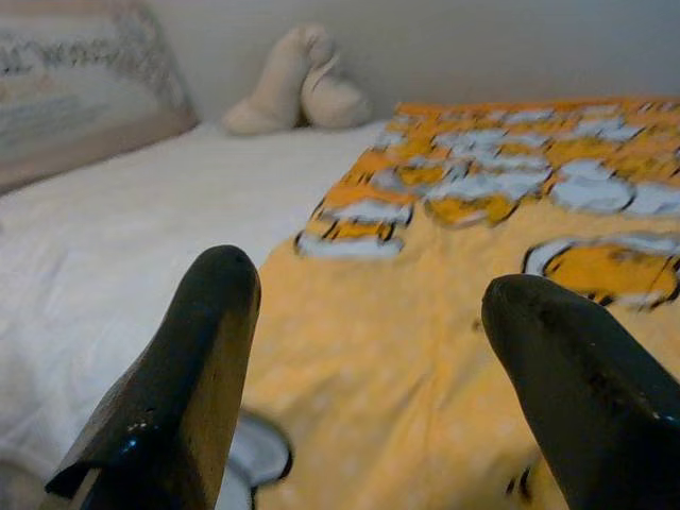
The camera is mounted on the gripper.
Compute the depth of the surface at 653,124 in camera coordinates. I need it in inches. Number only. Answer: 35.1
Which is further into the scene, the surface at 219,294 or the surface at 661,173? Answer: surface at 661,173
Can you measure the surface at 78,392 to the surface at 661,173, in inches? Number only. Answer: 31.4
what is distance of the surface at 343,172 to the camera
I need it in inches. Number only. Answer: 33.4
